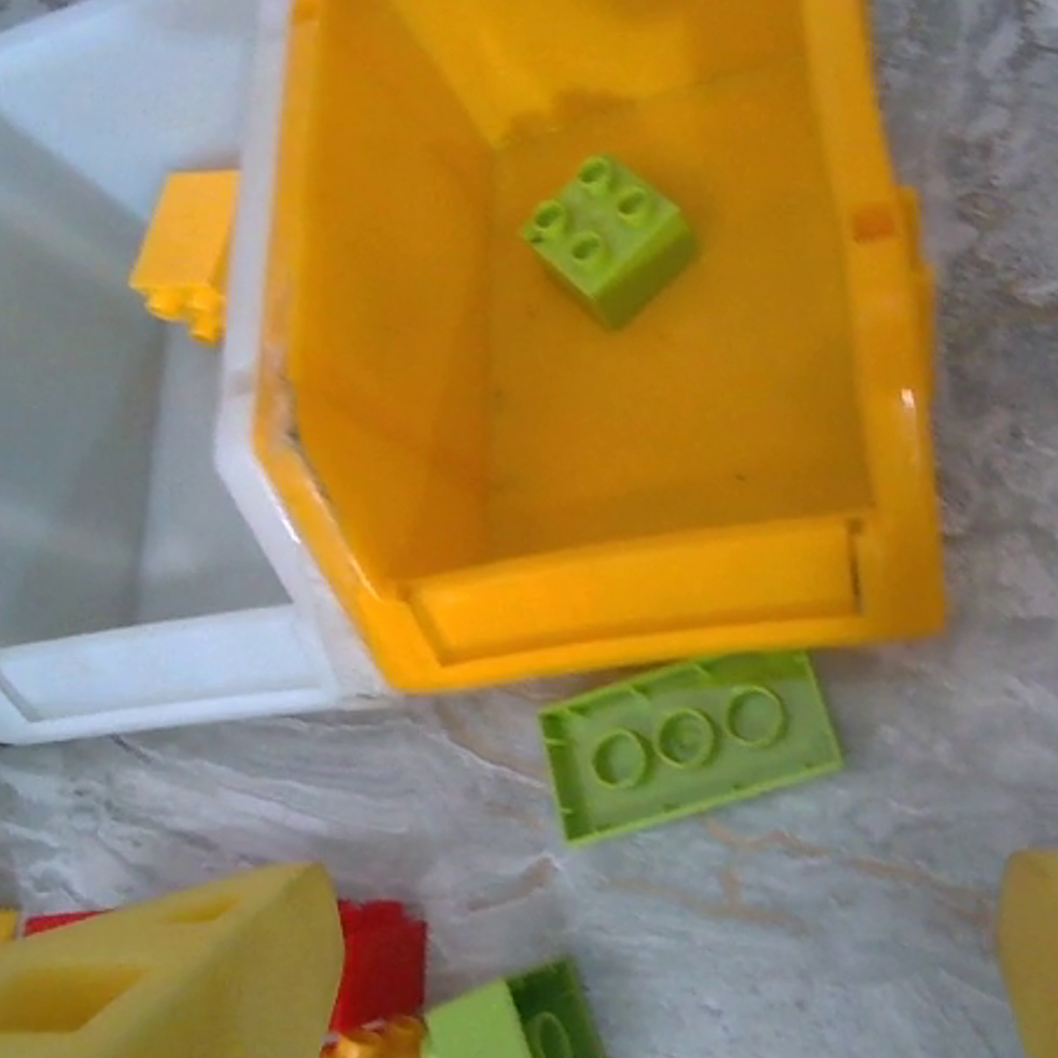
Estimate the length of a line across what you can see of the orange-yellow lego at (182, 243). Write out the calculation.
Physical size ≈ 4.5 cm
Edges: (174, 323), (190, 170)
Size in pixels = √((190 - 174)² + (323 - 170)²) = 154 px
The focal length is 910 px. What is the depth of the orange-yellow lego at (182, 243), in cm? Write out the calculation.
Distance = focal length × physical size / size in pixels = 910 × 4.5 / 154 = 26.6 cm
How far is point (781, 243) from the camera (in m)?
0.234
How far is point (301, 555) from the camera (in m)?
0.184
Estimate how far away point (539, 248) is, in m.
0.234
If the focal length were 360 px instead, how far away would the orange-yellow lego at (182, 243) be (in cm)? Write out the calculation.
Distance = focal length × physical size / size in pixels = 360 × 4.5 / 154 = 10.5 cm
